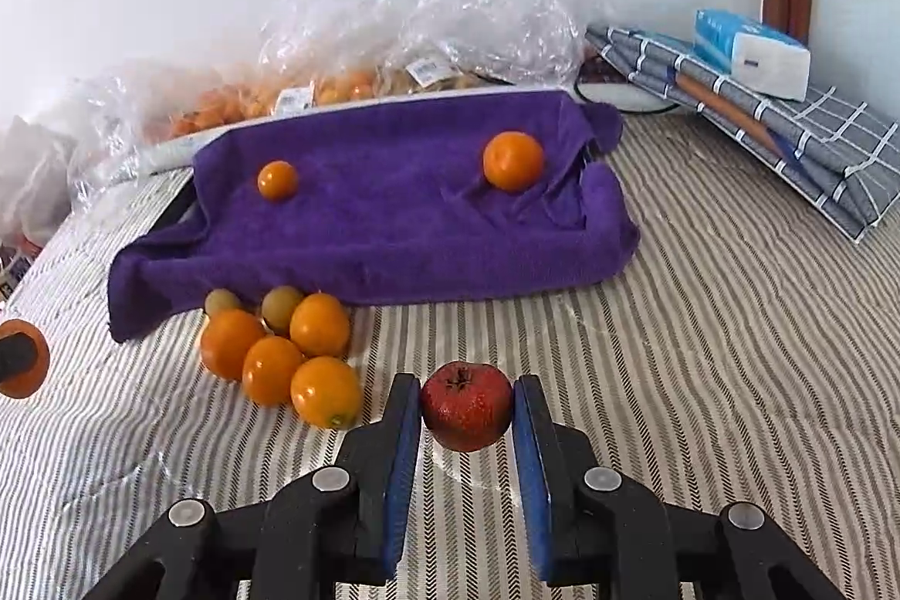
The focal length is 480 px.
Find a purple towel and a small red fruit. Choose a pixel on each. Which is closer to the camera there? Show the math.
Purple towel: pixel (394, 214), depth ≈ 32.4 cm
Small red fruit: pixel (467, 398), depth ≈ 10.7 cm
Depths: 10.7 < 32.4
Closer: small red fruit
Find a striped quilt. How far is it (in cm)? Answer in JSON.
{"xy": [785, 367], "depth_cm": 20.4}
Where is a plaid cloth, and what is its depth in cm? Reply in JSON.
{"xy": [814, 144], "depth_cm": 26.6}
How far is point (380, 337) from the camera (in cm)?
25.5
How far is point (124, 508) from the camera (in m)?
0.18
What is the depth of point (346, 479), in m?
0.07
